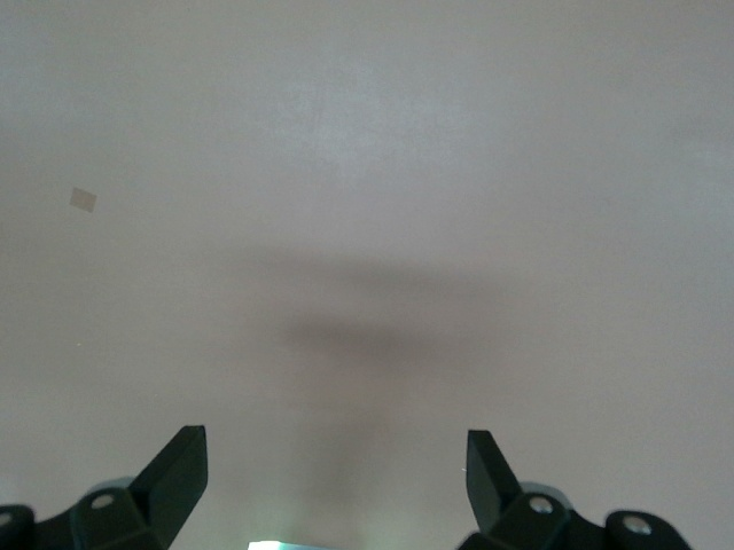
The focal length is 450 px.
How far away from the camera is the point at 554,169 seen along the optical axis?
0.55 meters

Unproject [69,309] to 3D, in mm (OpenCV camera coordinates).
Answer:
(-395, 44, 579)

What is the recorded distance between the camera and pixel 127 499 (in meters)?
0.11

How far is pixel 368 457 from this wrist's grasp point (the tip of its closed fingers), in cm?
50.1

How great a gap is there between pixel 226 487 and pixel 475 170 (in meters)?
0.56

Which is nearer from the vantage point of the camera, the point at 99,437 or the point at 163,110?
the point at 163,110

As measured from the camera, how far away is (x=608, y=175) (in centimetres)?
54.7

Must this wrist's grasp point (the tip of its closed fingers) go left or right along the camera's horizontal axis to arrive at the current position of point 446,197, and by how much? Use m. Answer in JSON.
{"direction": "right", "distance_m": 0.106}

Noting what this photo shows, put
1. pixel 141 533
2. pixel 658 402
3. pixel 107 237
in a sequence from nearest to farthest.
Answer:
pixel 141 533 < pixel 107 237 < pixel 658 402

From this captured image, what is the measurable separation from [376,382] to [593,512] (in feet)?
1.25

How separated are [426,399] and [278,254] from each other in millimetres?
278

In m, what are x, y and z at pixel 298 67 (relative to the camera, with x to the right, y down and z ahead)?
(-0.084, -0.247, 0.519)

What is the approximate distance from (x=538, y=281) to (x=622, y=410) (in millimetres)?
228

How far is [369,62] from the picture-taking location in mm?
519

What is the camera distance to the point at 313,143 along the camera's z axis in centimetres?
53.7

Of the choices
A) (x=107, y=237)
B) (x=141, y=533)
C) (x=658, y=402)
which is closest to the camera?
(x=141, y=533)

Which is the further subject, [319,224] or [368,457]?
[368,457]

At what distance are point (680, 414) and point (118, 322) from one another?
77.9 cm

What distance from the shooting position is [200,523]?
64.6 cm

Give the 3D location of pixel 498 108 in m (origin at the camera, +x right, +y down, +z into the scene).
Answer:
(0.154, -0.202, 0.530)

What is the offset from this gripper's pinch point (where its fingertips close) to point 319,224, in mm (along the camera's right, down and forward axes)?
(-52, -126, 393)

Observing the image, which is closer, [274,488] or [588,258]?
[588,258]

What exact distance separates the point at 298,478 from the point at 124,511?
57.7 cm

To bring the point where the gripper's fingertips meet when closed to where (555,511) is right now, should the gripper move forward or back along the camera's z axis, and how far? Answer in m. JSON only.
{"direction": "back", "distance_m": 0.063}

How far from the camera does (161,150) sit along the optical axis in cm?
53.8

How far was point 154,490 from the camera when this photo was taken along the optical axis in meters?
0.11

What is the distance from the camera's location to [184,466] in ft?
0.43
